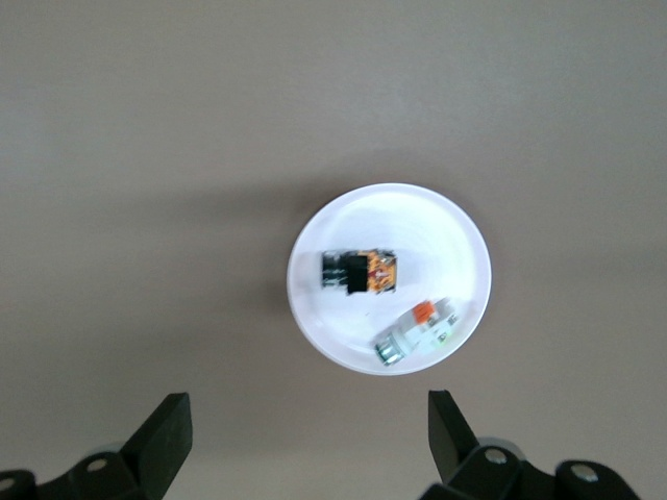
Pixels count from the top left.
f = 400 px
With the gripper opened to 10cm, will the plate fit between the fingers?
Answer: nope
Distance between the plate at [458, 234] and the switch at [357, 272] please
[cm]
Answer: around 9.9cm
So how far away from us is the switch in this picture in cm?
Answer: around 35.7cm
